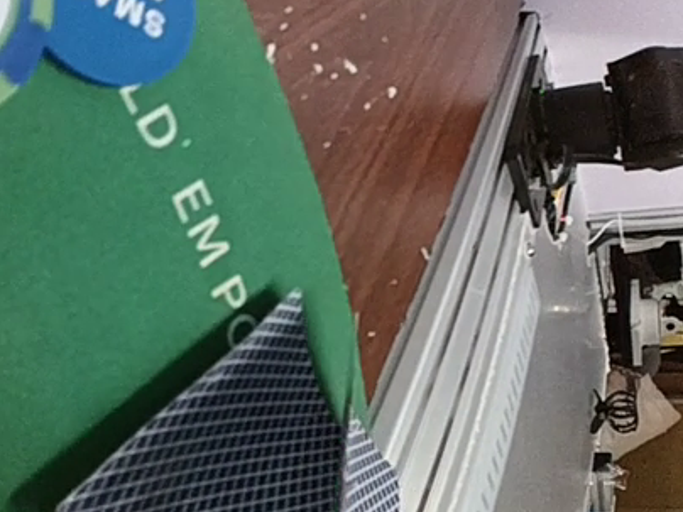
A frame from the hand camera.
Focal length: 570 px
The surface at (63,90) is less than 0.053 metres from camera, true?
no
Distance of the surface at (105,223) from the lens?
~10.3 centimetres
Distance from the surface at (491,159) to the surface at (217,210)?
~24.4 centimetres
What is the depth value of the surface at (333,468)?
~14.1 centimetres
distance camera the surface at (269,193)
~14.8 centimetres
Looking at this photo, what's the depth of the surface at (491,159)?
~33.7 centimetres
